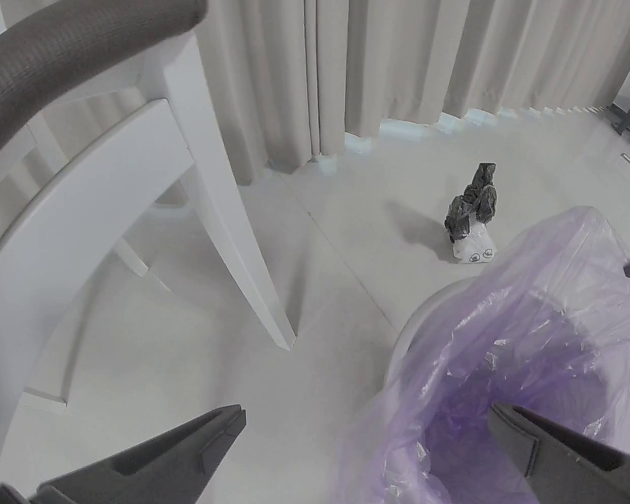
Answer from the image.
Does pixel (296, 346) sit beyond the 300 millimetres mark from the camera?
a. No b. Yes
b.
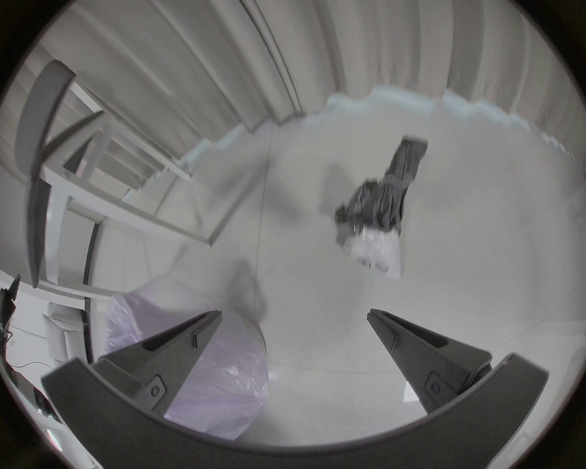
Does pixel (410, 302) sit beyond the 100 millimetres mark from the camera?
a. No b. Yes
b.
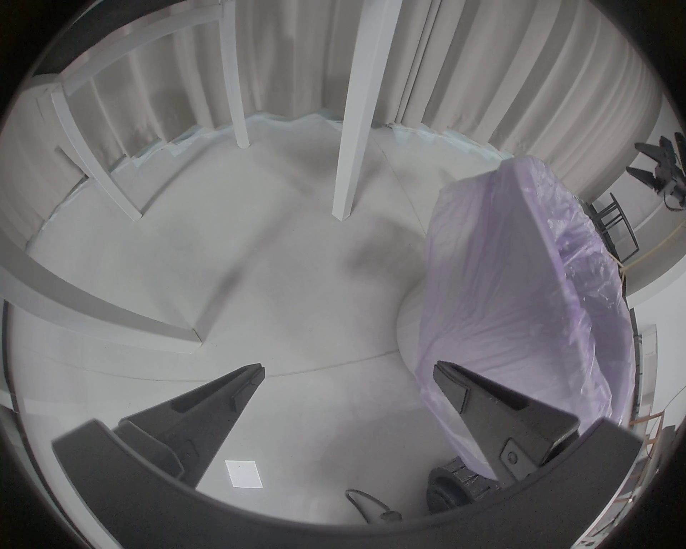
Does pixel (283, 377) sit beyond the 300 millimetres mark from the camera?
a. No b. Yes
a.
